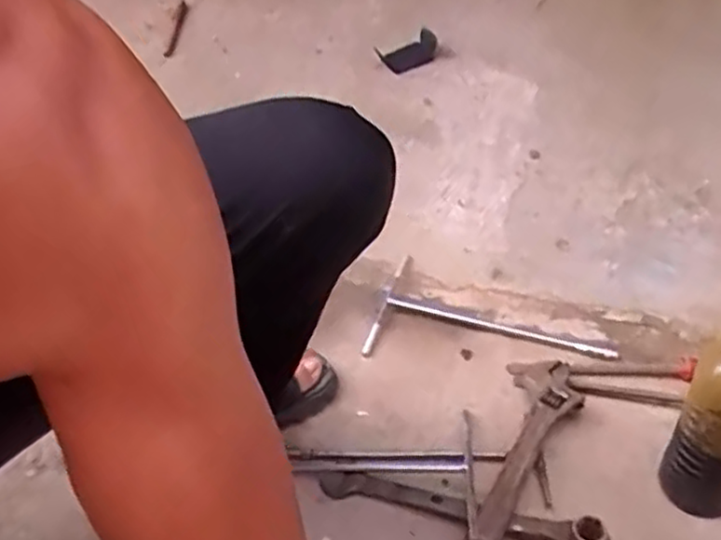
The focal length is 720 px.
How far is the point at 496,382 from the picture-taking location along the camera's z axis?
0.873 m

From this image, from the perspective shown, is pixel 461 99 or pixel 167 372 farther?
pixel 461 99

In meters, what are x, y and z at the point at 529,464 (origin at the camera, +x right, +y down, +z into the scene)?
(0.174, 0.200, 0.745)

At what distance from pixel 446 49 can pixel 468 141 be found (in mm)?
241

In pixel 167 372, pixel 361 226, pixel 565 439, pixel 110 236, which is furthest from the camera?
pixel 565 439

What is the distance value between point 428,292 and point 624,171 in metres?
0.377

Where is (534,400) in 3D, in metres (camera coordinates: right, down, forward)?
(0.197, 0.148, 0.820)

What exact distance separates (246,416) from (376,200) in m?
0.230

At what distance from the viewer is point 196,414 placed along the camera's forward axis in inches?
11.55

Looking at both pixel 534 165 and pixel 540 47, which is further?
pixel 540 47

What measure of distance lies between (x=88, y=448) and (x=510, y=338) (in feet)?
2.277

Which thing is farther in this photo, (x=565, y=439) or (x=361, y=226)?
(x=565, y=439)

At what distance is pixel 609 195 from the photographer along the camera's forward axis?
107.1 centimetres

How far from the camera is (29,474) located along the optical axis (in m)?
0.785

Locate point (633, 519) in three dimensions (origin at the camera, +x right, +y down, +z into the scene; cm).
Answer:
(26.9, 24.6, 71.3)

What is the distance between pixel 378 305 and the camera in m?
0.984

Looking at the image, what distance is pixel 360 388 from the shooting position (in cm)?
86.0

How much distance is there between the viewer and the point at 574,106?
119.4 centimetres

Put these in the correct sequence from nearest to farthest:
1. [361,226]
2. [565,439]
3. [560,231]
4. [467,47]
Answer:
[361,226] → [565,439] → [560,231] → [467,47]

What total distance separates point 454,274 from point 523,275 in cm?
9.7

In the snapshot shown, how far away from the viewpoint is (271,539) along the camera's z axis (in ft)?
1.123

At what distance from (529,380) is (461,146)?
17.96 inches

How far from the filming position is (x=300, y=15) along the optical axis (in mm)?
1422
